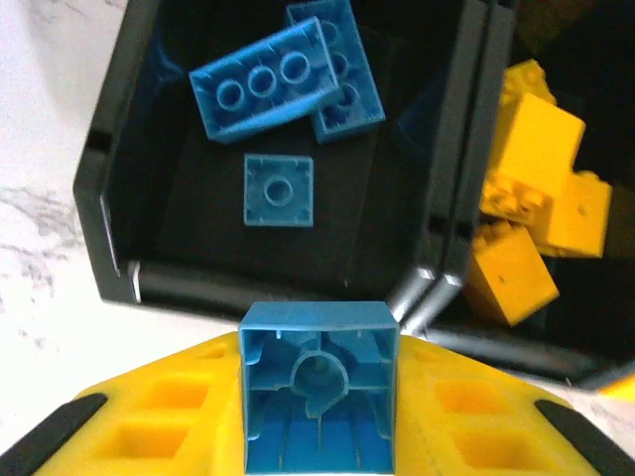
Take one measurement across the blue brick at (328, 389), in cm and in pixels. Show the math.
Actual span ≈ 2.6 cm
Endpoints: (243, 389), (394, 389)
Apparent span = 394 - 243 = 151 px
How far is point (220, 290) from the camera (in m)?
0.16
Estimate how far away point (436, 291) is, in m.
0.14
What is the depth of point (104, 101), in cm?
11.9
